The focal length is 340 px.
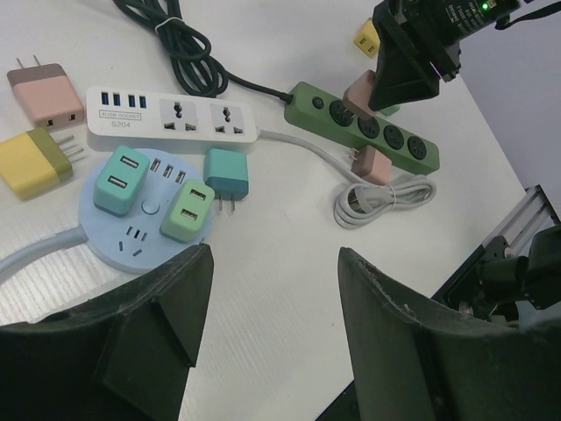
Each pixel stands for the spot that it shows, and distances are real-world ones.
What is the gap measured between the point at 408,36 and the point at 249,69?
0.20 metres

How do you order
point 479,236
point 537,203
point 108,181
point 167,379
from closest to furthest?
point 167,379
point 108,181
point 479,236
point 537,203

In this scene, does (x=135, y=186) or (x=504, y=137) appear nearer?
(x=135, y=186)

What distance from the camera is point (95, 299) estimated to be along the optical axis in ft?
0.28

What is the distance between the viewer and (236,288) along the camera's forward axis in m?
0.34

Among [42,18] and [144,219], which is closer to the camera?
[144,219]

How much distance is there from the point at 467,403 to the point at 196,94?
0.36 meters

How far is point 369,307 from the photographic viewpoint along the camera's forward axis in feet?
0.29

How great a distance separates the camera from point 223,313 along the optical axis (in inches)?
12.74

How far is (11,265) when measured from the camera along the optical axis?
0.25 m

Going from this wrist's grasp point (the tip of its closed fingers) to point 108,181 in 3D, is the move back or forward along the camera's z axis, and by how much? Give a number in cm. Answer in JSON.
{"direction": "forward", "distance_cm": 8.8}

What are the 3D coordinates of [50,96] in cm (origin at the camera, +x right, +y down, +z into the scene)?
(-19.2, -9.6, 27.9)

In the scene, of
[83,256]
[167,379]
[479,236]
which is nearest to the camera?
[167,379]

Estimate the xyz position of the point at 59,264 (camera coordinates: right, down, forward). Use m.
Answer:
(-0.180, 0.041, 0.272)

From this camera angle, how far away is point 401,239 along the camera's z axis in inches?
18.26

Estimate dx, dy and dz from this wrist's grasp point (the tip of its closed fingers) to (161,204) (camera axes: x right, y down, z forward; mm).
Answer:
(-101, -24, 145)

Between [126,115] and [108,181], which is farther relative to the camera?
[126,115]

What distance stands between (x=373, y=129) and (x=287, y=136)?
12.3 cm

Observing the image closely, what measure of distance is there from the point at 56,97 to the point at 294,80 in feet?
0.90

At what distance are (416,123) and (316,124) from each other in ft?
0.72

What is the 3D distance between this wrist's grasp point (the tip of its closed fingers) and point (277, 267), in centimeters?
21.8

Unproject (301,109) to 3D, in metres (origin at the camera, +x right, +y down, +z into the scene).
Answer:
(0.021, -0.123, 0.403)

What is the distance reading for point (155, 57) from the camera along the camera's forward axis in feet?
1.19

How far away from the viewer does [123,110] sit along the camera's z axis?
30.0cm

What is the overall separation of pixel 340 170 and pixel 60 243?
31.2cm

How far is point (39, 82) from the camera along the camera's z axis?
0.28 metres

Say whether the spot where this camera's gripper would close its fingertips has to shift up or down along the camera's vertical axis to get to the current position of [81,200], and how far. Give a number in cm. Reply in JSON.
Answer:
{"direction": "up", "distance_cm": 2.7}
